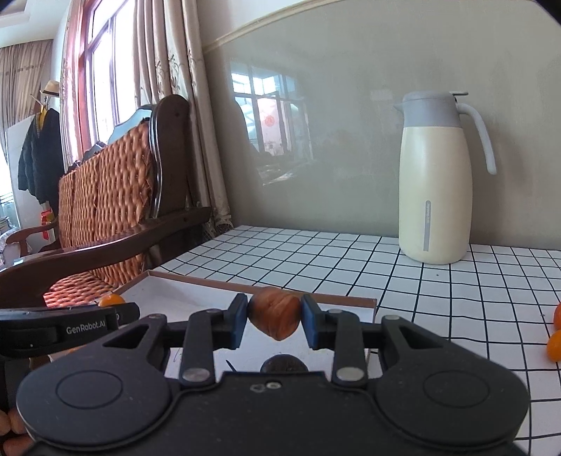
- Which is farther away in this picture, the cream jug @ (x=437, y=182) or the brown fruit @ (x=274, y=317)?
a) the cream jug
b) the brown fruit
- a)
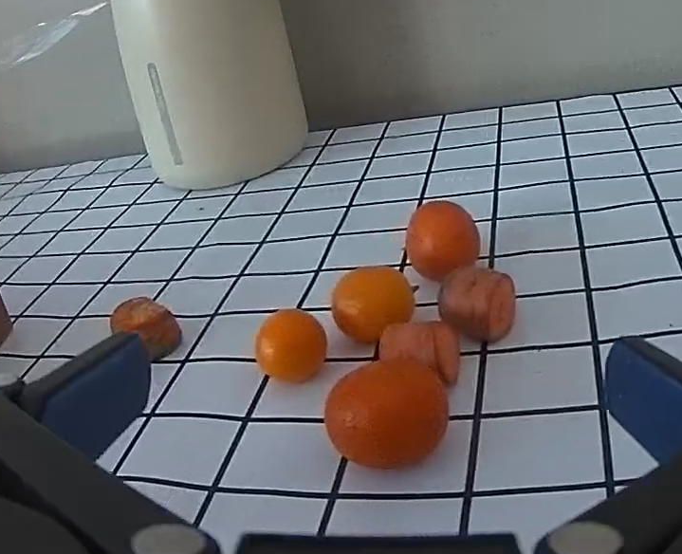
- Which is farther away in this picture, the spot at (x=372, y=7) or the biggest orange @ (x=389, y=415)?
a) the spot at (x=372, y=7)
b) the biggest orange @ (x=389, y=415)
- a)
